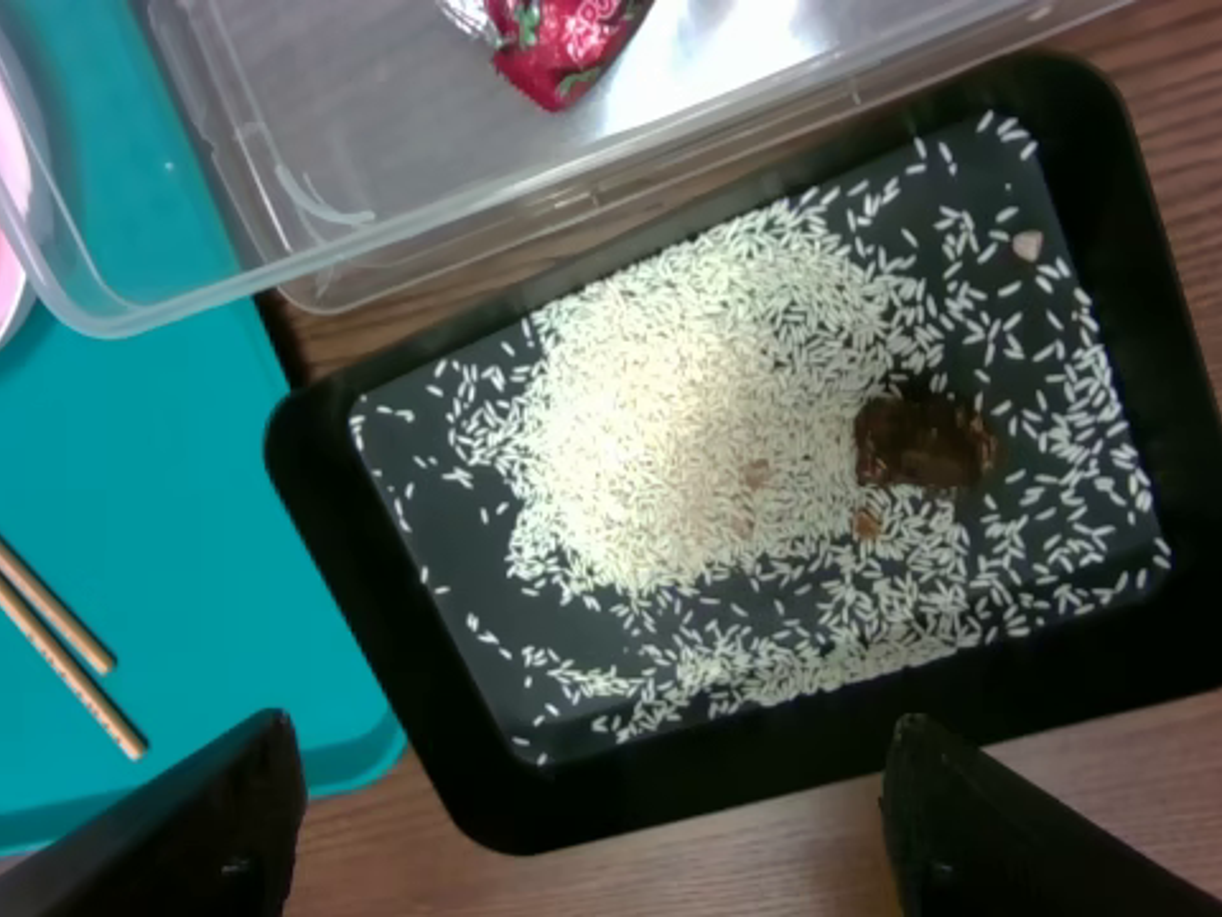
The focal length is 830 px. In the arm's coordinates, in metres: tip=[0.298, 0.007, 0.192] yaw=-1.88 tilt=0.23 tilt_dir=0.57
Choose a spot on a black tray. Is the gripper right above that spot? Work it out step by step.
Black tray: pixel (1141, 653)
Where the gripper would land: (697, 400)
Offset right in the picture ≈ 0.145 m
Offset up in the picture ≈ -0.072 m
Picture right, in the arm's axes = (cos(yaw), sin(yaw)) = (cos(-1.88), sin(-1.88)) = (-0.304, -0.953)
Picture up, in the arm's axes = (-sin(yaw), cos(yaw)) = (0.953, -0.304)
Move = offset right · picture right + offset up · picture up = 0.145 · (-0.304, -0.953) + (-0.072) · (0.953, -0.304) = (-0.113, -0.116) m
Goal = tip + move = (0.298, 0.007) + (-0.113, -0.116) = (0.185, -0.109) m
Length of the move = √((-0.113)² + (-0.116)²) = 0.162 m
Lined up (within 0.02 m)? 0.162 ≥ 0.02, so no
